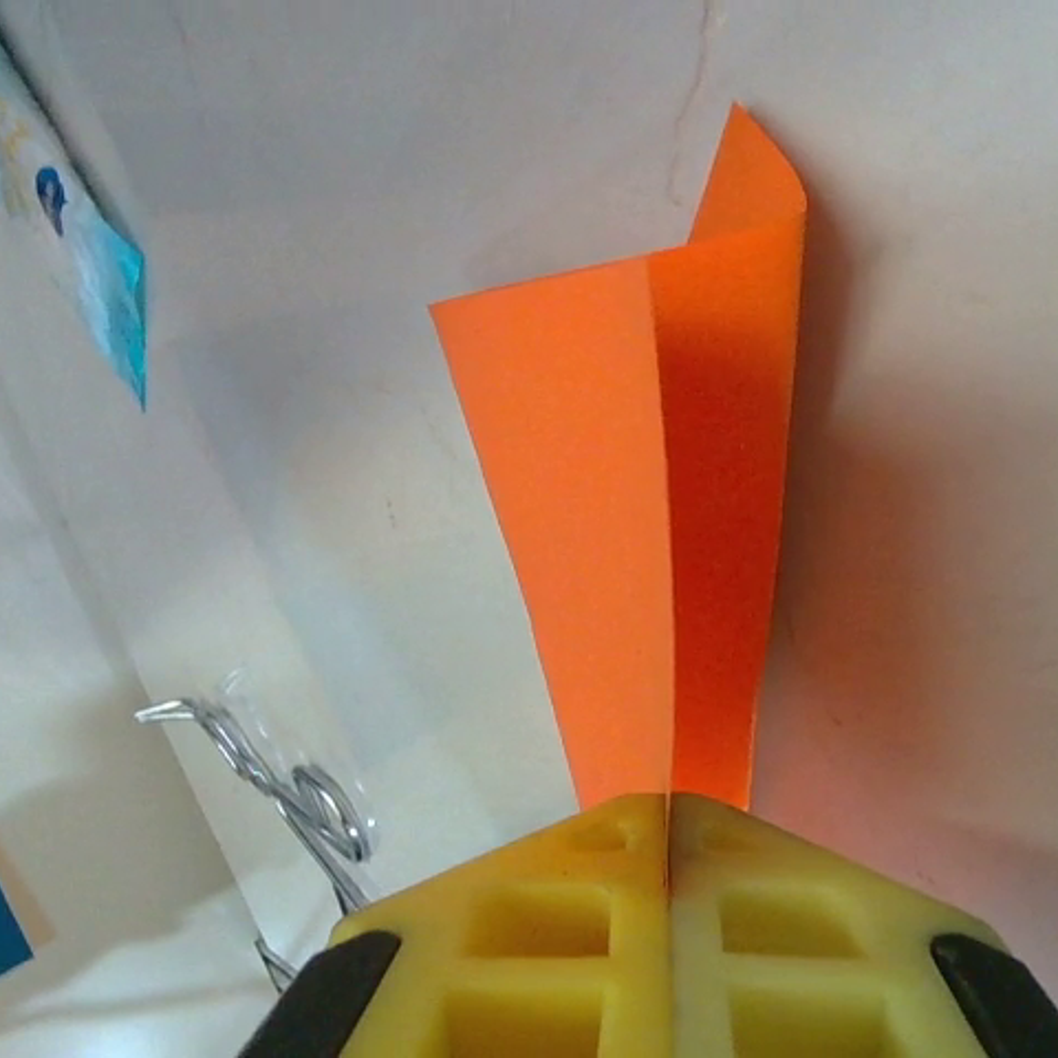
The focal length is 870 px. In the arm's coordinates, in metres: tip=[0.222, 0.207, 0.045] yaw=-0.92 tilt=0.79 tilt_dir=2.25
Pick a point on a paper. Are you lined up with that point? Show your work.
Paper: pixel (622, 384)
Spot straight below the gripper: (856, 693)
Gap right in the image ≈ -0.035 m
Gap up in the image ≈ 0.037 m
Image right, in the arm's axes = (cos(yaw), sin(yaw)) = (cos(-0.92), sin(-0.92)) = (0.606, -0.796)
Image up, in the arm's axes = (-sin(yaw), cos(yaw)) = (0.796, 0.606)
Move = gap right * image right + gap up * image up = -0.035 * (0.606, -0.796) + 0.037 * (0.796, 0.606) = (0.008, 0.050) m
New position = tip + move = (0.222, 0.207) + (0.008, 0.050) = (0.230, 0.257) m
Length of the move = sqrt(0.008^2 + 0.050^2) = 0.051 m
Lined up (within 0.02 m)? 0.051 >= 0.02, so no
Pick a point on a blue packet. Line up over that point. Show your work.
Blue packet: pixel (9, 148)
Spot straight below the gripper: (856, 693)
Gap right in the image ≈ -0.342 m
Gap up in the image ≈ 0.051 m
Image right, in the arm's axes = (cos(yaw), sin(yaw)) = (cos(-0.92), sin(-0.92)) = (0.606, -0.796)
Image up, in the arm's axes = (-sin(yaw), cos(yaw)) = (0.796, 0.606)
Move = gap right * image right + gap up * image up = -0.342 * (0.606, -0.796) + 0.051 * (0.796, 0.606) = (-0.167, 0.303) m
New position = tip + move = (0.222, 0.207) + (-0.167, 0.303) = (0.055, 0.510) m
Length of the move = sqrt((-0.167)^2 + 0.303^2) = 0.346 m
Already lined up (within 0.02 m)? 0.346 >= 0.02, so no
